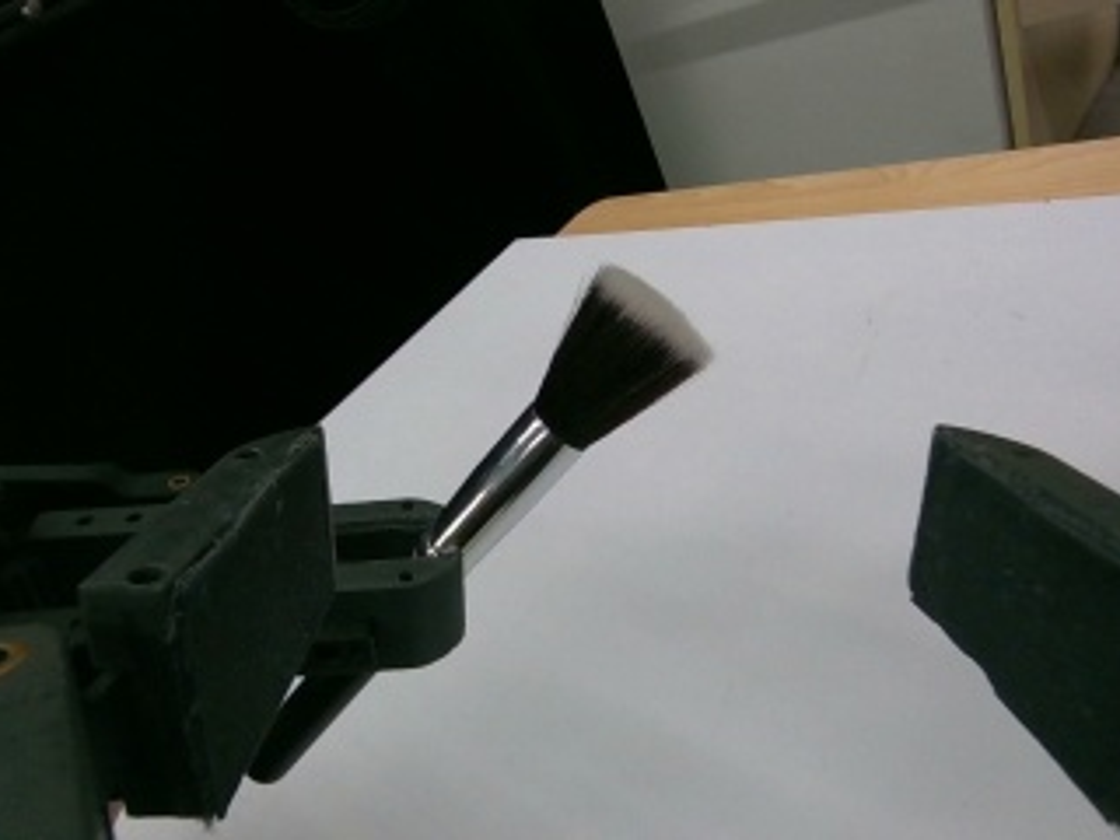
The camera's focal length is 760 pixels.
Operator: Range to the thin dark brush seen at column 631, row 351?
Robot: About 0.130 m.
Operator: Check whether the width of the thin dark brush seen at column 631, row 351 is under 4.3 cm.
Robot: Yes.
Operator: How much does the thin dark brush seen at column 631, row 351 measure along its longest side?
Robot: About 0.031 m.
